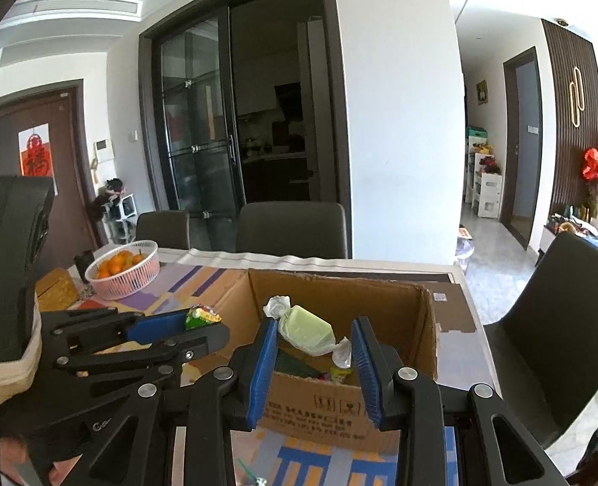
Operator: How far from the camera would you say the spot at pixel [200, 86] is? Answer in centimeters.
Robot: Approximately 148.3 centimeters
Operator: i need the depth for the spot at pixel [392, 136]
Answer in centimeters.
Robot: Approximately 114.8 centimeters
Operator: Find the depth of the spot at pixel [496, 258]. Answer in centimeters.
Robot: Approximately 191.3 centimeters
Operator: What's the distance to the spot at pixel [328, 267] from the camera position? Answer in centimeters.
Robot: Approximately 63.7 centimeters
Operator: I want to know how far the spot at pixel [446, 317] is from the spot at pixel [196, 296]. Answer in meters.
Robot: Approximately 0.536 meters
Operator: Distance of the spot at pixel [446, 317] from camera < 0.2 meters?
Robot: No
